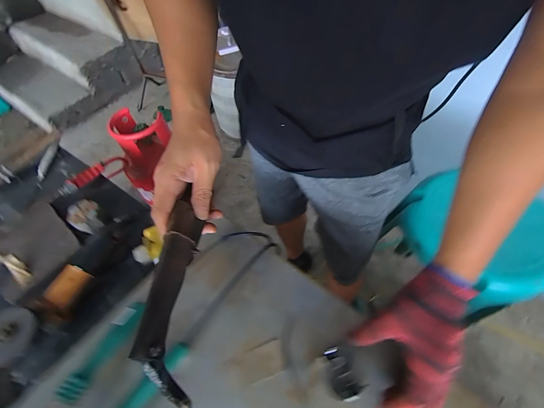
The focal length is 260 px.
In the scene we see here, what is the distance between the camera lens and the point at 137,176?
3.465 feet

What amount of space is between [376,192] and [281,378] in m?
0.356

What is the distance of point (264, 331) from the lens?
0.377 m

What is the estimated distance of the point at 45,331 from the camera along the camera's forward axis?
514 millimetres

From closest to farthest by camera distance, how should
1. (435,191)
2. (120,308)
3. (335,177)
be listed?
1. (120,308)
2. (335,177)
3. (435,191)

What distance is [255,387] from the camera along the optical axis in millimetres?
350

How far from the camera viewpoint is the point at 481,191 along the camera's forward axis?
11.29 inches

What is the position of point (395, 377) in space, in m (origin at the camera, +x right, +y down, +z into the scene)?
(0.160, 0.222, 0.333)

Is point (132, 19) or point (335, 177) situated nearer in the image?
point (335, 177)

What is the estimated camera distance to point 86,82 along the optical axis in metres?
1.869

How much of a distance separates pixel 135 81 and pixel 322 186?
2.016 metres

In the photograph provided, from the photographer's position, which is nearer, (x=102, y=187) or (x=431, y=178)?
(x=431, y=178)

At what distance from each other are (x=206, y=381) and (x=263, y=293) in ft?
0.446

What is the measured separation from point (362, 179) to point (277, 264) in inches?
9.11

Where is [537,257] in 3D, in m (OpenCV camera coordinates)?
(0.489, 0.097, 0.472)

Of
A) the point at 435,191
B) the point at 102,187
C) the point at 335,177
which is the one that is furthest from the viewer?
the point at 102,187

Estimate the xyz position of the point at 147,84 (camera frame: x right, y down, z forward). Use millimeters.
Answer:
(-941, -903, 1990)

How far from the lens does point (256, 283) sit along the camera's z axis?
0.412 meters

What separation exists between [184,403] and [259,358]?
7.52 inches

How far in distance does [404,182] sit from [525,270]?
262mm

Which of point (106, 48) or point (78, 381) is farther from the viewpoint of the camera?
point (106, 48)

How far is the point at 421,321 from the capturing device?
0.282 metres

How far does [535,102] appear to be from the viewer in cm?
24.9
